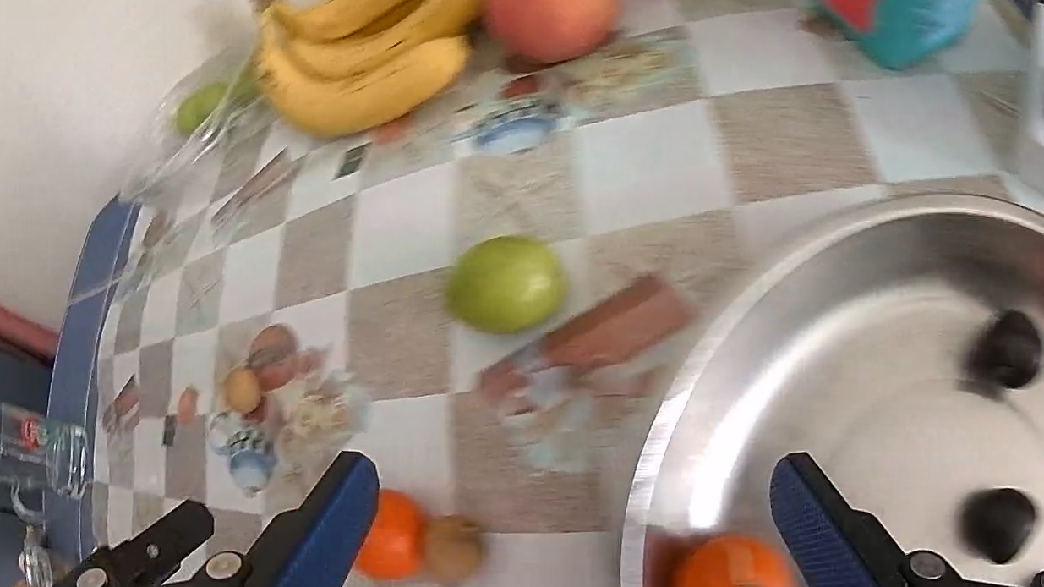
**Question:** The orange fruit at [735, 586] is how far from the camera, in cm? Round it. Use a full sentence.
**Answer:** The z-distance from the camera to the orange fruit at [735, 586] is 13 cm.

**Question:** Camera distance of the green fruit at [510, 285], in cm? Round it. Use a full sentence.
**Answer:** From where the picture was taken, the green fruit at [510, 285] is about 19 cm away.

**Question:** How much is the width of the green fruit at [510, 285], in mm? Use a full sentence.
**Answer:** The green fruit at [510, 285] has a width of 47 mm.

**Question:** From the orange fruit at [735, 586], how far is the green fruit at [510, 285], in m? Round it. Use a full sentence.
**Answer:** A string stretched from the orange fruit at [735, 586] to the green fruit at [510, 285] would measure 0.13 m.

